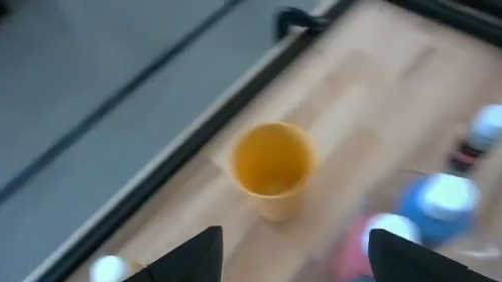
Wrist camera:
Prompt: Sorting objects by depth in ascending order, with depth measured from the camera, which comes last, the blue bottle at pixel (440, 199) or the orange cup?
Response: the orange cup

Prompt: If this image were projected onto a see-through screen, is the blue bottle at pixel (440, 199) on the right or left for viewers behind the screen?
Response: left

Prompt: Which way in the image would the orange cup need to slide to cover the blue bottle at pixel (440, 199), left or right?
Response: right

Prompt: If the camera may only move in a straight line, which of the orange cup or the blue bottle at pixel (440, 199) is the shorter trip to bump?
Response: the blue bottle

